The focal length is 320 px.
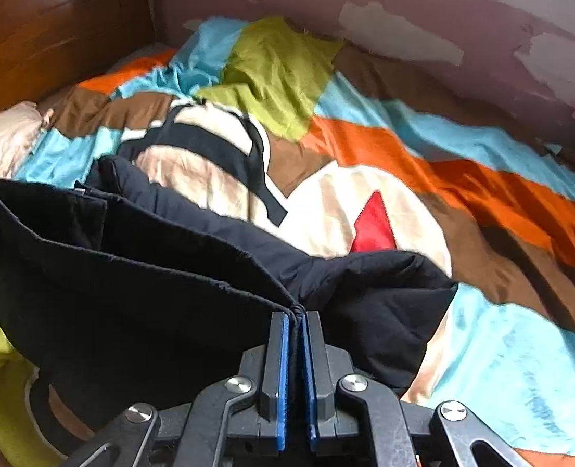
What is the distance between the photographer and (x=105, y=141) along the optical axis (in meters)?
0.61

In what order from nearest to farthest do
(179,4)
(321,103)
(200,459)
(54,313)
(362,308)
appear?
1. (200,459)
2. (54,313)
3. (362,308)
4. (321,103)
5. (179,4)

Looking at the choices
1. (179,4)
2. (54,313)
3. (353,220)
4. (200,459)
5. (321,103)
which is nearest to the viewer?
(200,459)

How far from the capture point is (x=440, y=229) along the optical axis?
50.7cm

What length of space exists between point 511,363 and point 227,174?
564 millimetres

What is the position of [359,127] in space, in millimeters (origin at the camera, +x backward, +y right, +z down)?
(-695, 165, -243)

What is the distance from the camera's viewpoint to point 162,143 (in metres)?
0.57

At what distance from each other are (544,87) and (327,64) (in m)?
0.69

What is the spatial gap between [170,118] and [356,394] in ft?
2.22

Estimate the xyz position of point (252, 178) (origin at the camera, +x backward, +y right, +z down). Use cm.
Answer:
(-53.0, -5.9, -9.2)

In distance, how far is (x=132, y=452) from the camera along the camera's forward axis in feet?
0.16

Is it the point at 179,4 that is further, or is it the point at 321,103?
the point at 179,4

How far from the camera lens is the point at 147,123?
63.6 cm

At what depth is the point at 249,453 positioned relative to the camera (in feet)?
0.20

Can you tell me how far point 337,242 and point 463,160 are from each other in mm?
369

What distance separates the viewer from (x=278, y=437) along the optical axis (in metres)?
0.06

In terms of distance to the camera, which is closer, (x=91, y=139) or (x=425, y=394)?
(x=425, y=394)

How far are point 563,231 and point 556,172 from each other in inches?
7.20

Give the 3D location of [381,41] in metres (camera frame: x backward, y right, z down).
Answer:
(-0.885, 0.307, -0.633)

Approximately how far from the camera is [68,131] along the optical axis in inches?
26.94

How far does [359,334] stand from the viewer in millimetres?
348

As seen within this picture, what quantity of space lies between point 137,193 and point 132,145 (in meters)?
0.22

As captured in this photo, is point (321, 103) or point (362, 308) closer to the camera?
point (362, 308)
